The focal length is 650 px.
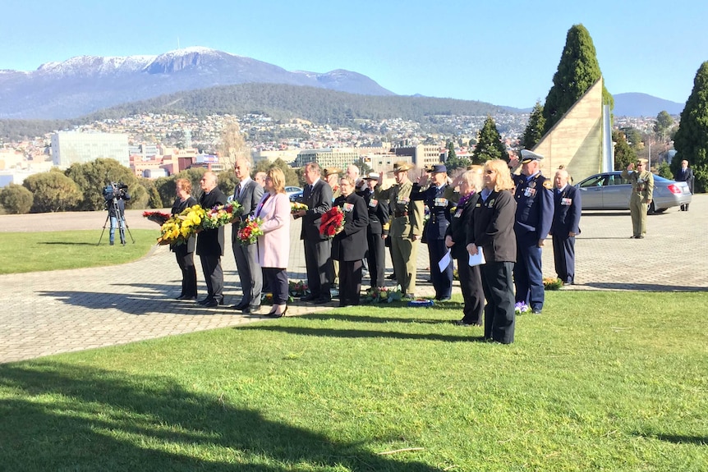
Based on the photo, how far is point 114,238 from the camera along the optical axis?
22.1m

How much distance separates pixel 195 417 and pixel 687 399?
3654 mm

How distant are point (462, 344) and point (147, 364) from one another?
10.6ft

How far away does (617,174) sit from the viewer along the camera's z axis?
24.7 m

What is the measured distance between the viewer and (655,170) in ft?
151

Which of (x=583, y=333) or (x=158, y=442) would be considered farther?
(x=583, y=333)

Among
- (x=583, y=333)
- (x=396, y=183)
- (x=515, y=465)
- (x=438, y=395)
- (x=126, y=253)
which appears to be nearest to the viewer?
(x=515, y=465)

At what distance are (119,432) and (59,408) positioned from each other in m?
0.88

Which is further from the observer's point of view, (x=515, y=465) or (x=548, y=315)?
(x=548, y=315)

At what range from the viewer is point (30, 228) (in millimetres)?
30906

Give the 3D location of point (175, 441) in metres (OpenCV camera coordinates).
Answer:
(-1.20, 1.38, 4.39)

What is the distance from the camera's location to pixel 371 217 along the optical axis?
10.8m

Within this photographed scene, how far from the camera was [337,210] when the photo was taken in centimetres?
948

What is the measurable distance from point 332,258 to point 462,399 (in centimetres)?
527

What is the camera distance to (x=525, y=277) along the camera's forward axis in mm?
8570

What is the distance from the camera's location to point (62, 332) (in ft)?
28.0

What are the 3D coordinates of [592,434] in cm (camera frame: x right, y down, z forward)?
(156, 130, 426)

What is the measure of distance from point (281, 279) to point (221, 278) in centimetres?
161

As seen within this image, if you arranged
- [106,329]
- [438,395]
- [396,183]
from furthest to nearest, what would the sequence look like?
[396,183] → [106,329] → [438,395]

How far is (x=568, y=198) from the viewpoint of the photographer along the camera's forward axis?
11.1 meters

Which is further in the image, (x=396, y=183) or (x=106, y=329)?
(x=396, y=183)

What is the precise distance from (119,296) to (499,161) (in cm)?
740

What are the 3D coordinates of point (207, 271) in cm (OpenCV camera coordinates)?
(-230, 55, 1026)
